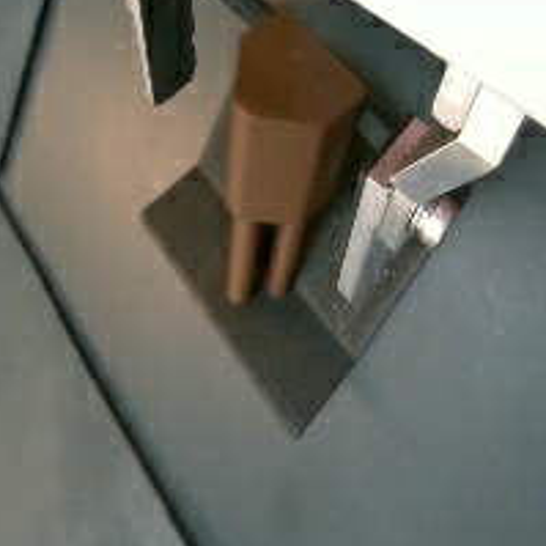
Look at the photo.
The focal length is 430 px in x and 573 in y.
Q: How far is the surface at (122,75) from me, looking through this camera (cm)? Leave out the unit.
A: 27.2
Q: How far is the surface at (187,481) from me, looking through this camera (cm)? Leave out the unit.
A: 28.0
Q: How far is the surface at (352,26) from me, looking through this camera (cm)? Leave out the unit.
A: 20.3
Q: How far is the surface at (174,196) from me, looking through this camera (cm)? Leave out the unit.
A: 23.3
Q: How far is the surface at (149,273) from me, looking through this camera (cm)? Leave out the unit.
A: 27.8
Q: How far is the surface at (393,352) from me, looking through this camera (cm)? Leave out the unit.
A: 21.0
